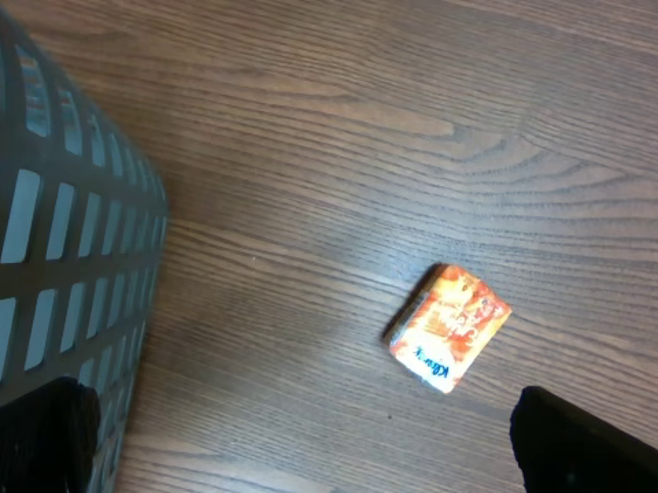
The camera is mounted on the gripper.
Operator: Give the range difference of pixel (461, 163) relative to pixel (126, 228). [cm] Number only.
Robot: 12
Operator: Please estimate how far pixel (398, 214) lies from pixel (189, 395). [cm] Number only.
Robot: 21
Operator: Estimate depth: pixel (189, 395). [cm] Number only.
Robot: 33
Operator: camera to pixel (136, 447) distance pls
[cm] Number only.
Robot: 33
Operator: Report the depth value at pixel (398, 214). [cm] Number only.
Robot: 33
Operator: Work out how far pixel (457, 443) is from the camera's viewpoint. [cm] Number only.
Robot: 34
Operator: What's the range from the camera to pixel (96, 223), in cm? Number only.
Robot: 18
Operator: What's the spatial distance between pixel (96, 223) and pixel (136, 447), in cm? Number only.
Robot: 23
